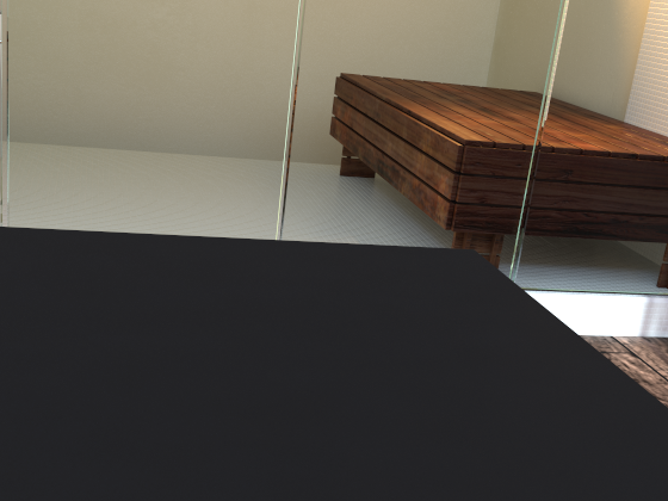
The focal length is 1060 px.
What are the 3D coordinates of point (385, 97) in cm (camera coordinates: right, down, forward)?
(14, -40, 279)

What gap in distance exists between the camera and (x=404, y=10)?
2.74 metres

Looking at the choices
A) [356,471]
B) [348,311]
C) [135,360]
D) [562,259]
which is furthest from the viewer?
[562,259]

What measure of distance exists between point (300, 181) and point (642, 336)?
1.17 m

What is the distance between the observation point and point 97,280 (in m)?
0.55

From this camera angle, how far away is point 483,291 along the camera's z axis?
602 mm

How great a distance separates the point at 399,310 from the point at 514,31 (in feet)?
7.80

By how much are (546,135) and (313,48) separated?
69 cm

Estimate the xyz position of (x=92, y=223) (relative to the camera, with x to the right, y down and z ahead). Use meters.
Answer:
(-0.61, -0.06, 2.74)

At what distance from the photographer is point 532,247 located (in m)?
3.01

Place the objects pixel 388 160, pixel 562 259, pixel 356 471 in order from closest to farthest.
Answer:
pixel 356 471 → pixel 388 160 → pixel 562 259

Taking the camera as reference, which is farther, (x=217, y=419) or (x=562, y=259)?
(x=562, y=259)

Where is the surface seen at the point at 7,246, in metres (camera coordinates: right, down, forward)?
(-0.18, 0.00, 0.60)

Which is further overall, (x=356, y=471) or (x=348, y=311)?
(x=348, y=311)

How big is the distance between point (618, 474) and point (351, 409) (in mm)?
107

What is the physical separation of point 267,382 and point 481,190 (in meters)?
2.53

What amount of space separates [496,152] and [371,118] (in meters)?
0.37

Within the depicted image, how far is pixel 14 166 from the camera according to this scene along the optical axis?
2661 mm

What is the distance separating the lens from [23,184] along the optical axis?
105 inches

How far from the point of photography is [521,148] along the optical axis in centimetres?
291

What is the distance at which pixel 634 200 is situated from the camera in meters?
3.02

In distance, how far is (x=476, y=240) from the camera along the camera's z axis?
2.96m

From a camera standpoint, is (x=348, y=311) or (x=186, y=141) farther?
(x=186, y=141)
